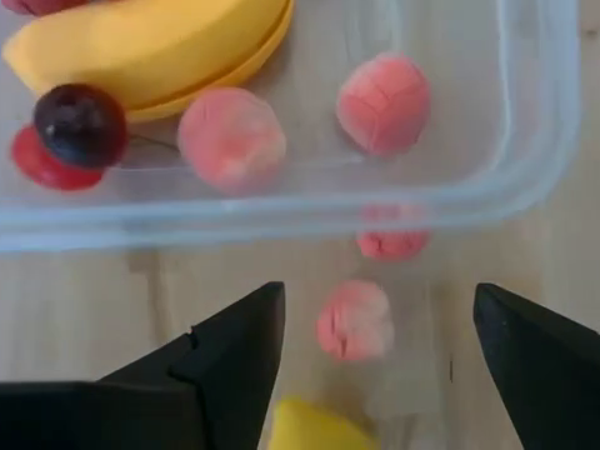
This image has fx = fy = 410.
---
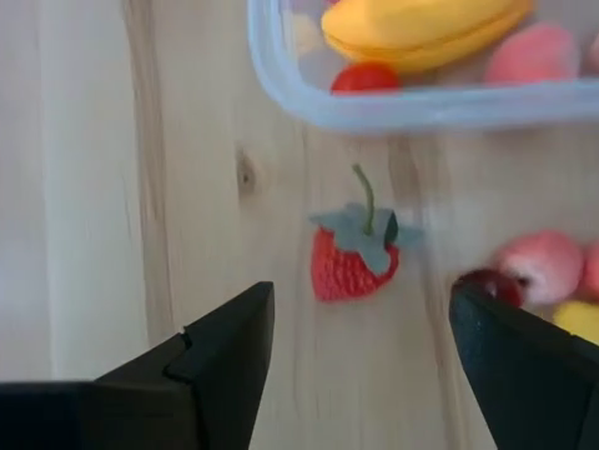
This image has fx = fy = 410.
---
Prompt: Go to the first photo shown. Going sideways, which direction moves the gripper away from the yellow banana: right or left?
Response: right

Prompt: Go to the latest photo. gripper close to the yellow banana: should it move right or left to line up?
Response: right

